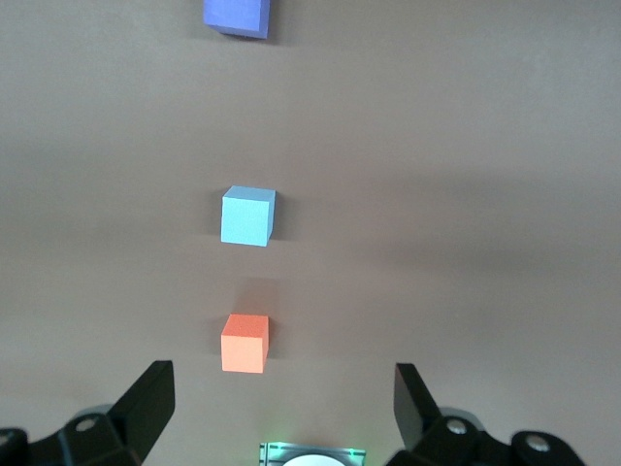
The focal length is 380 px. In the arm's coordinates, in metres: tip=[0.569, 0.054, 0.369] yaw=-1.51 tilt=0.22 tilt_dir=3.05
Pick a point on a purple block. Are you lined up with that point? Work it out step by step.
Purple block: pixel (238, 16)
Going straight down, the gripper lands at: (311, 188)
Error right in the image ~ -0.072 m
Error up in the image ~ 0.200 m
Image right, in the arm's axes = (cos(yaw), sin(yaw)) = (cos(-1.51), sin(-1.51)) = (0.061, -0.998)
Image up, in the arm's axes = (-sin(yaw), cos(yaw)) = (0.998, 0.061)
Move = error right * image right + error up * image up = -0.072 * (0.061, -0.998) + 0.200 * (0.998, 0.061) = (0.195, 0.084) m
Target = tip + move = (0.569, 0.054) + (0.195, 0.084) = (0.764, 0.138) m
Distance to move = sqrt(0.195**2 + 0.084**2) = 0.212 m
Lined up (within 0.02 m)? 0.212 >= 0.02, so no
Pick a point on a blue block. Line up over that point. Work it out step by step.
Blue block: pixel (247, 216)
Going straight down, the gripper lands at: (311, 188)
Error right in the image ~ -0.076 m
Error up in the image ~ -0.021 m
Image right, in the arm's axes = (cos(yaw), sin(yaw)) = (cos(-1.51), sin(-1.51)) = (0.061, -0.998)
Image up, in the arm's axes = (-sin(yaw), cos(yaw)) = (0.998, 0.061)
Move = error right * image right + error up * image up = -0.076 * (0.061, -0.998) + (-0.021) * (0.998, 0.061) = (-0.026, 0.075) m
Target = tip + move = (0.569, 0.054) + (-0.026, 0.075) = (0.543, 0.129) m
Distance to move = sqrt((-0.026)**2 + 0.075**2) = 0.079 m
Lined up already (within 0.02 m)? 0.079 >= 0.02, so no
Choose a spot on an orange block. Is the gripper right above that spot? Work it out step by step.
Orange block: pixel (245, 342)
Going straight down, the gripper lands at: (311, 188)
Error right in the image ~ -0.096 m
Error up in the image ~ -0.213 m
Image right, in the arm's axes = (cos(yaw), sin(yaw)) = (cos(-1.51), sin(-1.51)) = (0.061, -0.998)
Image up, in the arm's axes = (-sin(yaw), cos(yaw)) = (0.998, 0.061)
Move = error right * image right + error up * image up = -0.096 * (0.061, -0.998) + (-0.213) * (0.998, 0.061) = (-0.218, 0.083) m
Target = tip + move = (0.569, 0.054) + (-0.218, 0.083) = (0.351, 0.137) m
Distance to move = sqrt((-0.218)**2 + 0.083**2) = 0.233 m
Lined up (within 0.02 m)? 0.233 >= 0.02, so no
